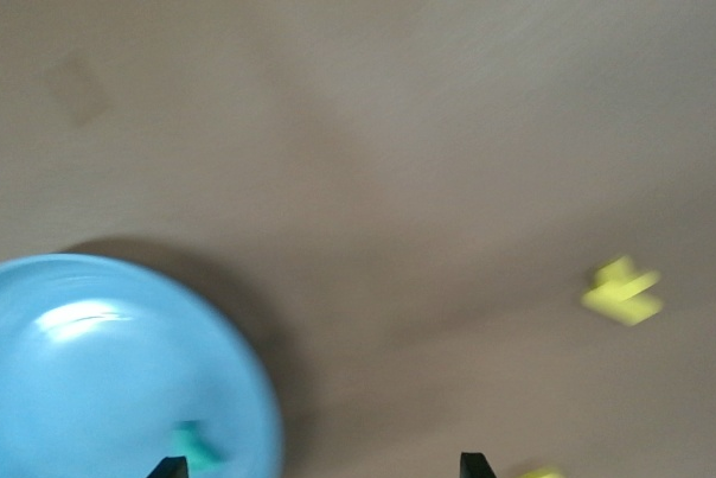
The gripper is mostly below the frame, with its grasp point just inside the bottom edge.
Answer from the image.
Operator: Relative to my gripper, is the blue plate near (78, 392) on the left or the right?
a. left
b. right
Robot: a
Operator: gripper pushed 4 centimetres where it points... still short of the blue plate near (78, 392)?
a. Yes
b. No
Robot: a
